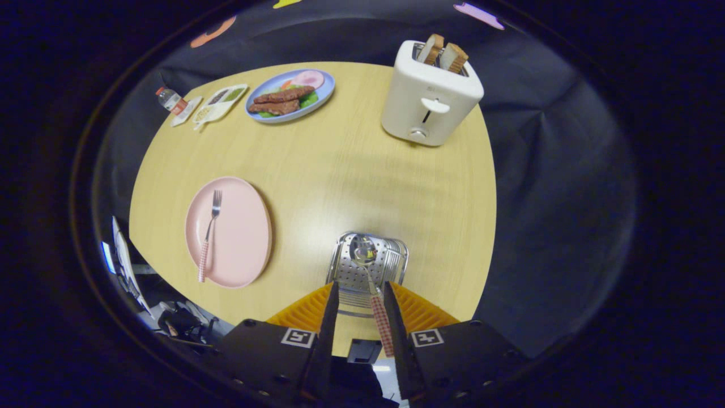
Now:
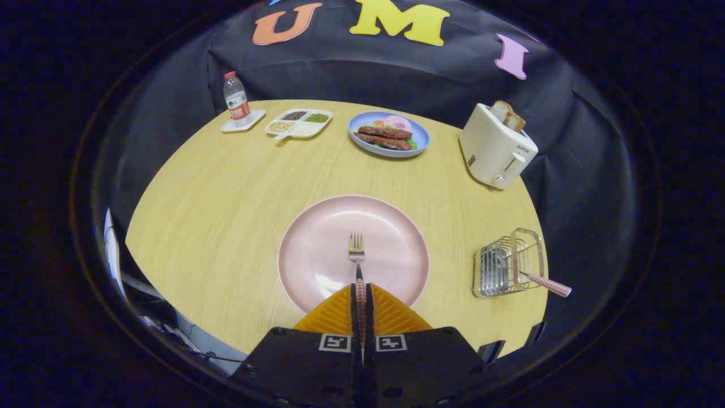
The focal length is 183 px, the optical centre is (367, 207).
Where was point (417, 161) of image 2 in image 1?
[310, 120]
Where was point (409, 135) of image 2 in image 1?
[307, 91]
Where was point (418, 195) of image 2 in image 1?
[292, 163]
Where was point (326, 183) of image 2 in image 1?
[221, 164]
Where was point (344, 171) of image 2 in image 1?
[235, 148]
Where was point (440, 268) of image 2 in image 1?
[296, 247]
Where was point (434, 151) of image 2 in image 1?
[343, 101]
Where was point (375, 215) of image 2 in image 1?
[243, 193]
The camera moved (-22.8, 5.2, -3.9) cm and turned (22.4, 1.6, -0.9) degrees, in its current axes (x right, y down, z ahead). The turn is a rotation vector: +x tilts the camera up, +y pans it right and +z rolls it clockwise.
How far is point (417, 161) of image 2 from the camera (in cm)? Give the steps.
Same point in image 1: (310, 120)
Lens distortion: too large to triangulate
Depth ≈ 38.7 cm
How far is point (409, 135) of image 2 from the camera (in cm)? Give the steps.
Same point in image 1: (307, 91)
Lens distortion: too large to triangulate
Depth ≈ 38.9 cm
